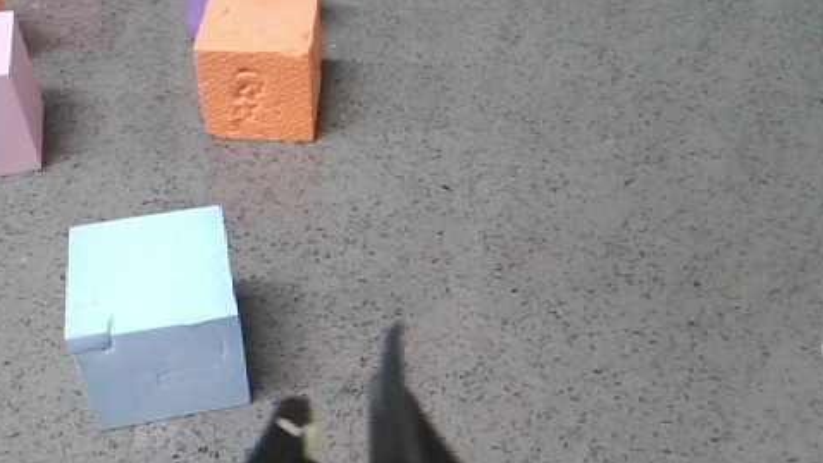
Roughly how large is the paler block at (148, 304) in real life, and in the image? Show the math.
Actual span ~ 8.2 cm
Edges: (135, 217), (166, 417)
Apparent span = sqrt((166 - 135)**2 + (417 - 217)**2) = 202 px
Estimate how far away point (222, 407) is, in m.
0.348
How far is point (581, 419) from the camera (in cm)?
34.2
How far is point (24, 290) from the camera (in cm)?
39.6
